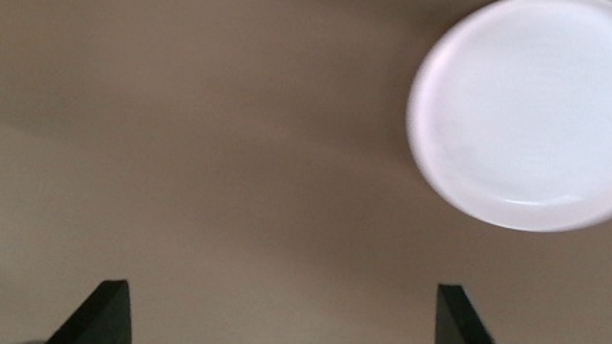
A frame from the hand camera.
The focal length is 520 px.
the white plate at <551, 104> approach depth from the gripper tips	21.9 centimeters
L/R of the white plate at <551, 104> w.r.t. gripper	right
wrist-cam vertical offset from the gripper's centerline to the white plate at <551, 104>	3.6 centimeters up
